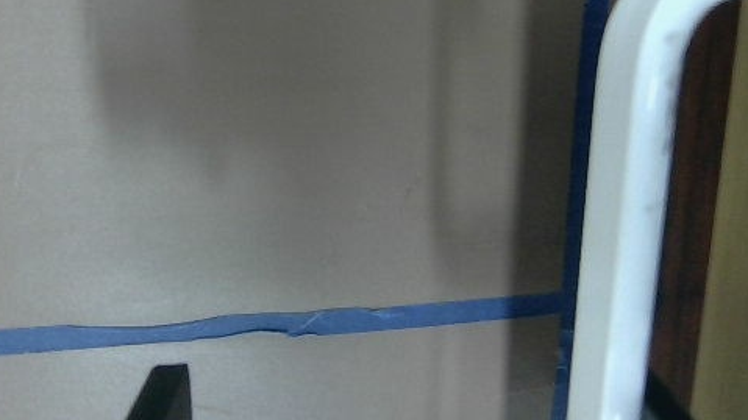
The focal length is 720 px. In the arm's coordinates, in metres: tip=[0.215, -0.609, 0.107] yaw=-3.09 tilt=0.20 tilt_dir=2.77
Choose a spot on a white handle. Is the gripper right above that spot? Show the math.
White handle: at (658, 14)
Spot straight below the gripper: (314, 221)
Offset right in the picture ≈ 0.053 m
Offset up in the picture ≈ 0.079 m
Picture right, in the arm's axes = (cos(yaw), sin(yaw)) = (cos(-3.09), sin(-3.09)) = (-0.999, -0.052)
Picture up, in the arm's axes = (-sin(yaw), cos(yaw)) = (0.052, -0.999)
Move = offset right * picture right + offset up * picture up = 0.053 * (-0.999, -0.052) + 0.079 * (0.052, -0.999) = (-0.049, -0.082) m
New position = tip + move = (0.215, -0.609) + (-0.049, -0.082) = (0.166, -0.691) m
Length of the move = sqrt((-0.049)^2 + (-0.082)^2) = 0.096 m
Lined up (within 0.02 m)? 0.096 >= 0.02, so no
